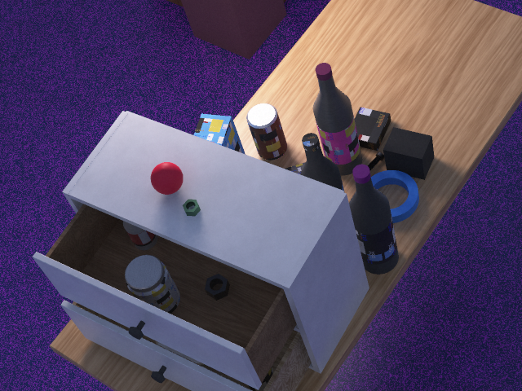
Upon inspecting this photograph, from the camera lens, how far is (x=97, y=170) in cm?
189.5

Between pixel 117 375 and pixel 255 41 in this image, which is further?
pixel 255 41

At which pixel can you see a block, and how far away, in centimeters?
(409, 152), 209.9 centimeters

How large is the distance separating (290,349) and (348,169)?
1.574ft

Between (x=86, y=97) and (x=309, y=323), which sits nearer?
(x=309, y=323)

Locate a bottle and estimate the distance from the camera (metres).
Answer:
(336, 123), 2.044 metres

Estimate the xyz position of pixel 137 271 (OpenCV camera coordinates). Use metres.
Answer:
(-0.214, 0.132, 1.812)

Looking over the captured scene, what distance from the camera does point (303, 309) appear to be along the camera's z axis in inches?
69.53

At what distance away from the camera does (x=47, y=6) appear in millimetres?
3680

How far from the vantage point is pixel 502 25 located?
2329mm

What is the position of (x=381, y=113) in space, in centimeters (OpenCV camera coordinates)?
(25.6, -17.5, 222.7)

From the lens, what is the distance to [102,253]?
1985 mm

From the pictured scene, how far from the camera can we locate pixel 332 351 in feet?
6.452

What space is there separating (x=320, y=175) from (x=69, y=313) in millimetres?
541

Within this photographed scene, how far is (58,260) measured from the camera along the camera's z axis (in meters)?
1.891

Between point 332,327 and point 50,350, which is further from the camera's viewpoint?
point 50,350

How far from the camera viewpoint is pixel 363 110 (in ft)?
7.354

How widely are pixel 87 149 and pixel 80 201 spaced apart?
1.426 metres

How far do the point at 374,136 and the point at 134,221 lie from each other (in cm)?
62.1
